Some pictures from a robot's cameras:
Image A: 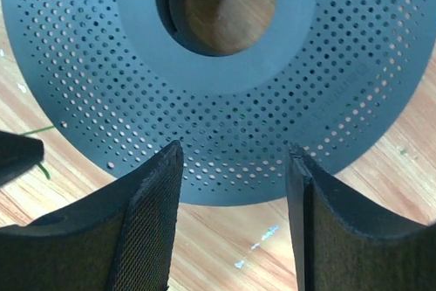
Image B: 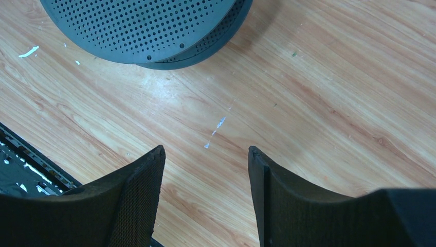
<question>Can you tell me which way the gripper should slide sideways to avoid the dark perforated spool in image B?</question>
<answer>Right</answer>
